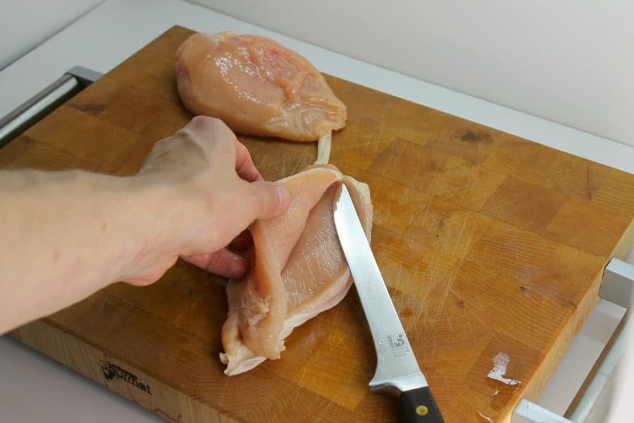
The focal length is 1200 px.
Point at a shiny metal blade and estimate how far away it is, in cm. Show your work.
Position in the image: (376, 305)
Edges: (338, 189), (404, 390)
Size in the image = √((404 − 338)² + (390 − 189)²) = 212 px
Actual size ≈ 14.7 cm
Distance from the camera = focal length × actual size / size in the image = 1200 × 14.7 / 212 = 83.2 cm
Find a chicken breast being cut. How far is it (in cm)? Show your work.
Position in the image: (291, 268)
Edges: (233, 374), (342, 174)
Size in the image = √((342 − 233)² + (374 − 174)²) = 228 px
Actual size ≈ 16.2 cm
Distance from the camera = focal length × actual size / size in the image = 1200 × 16.2 / 228 = 85.3 cm
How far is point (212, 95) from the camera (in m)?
0.988
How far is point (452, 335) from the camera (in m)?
0.837
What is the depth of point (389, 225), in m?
0.913
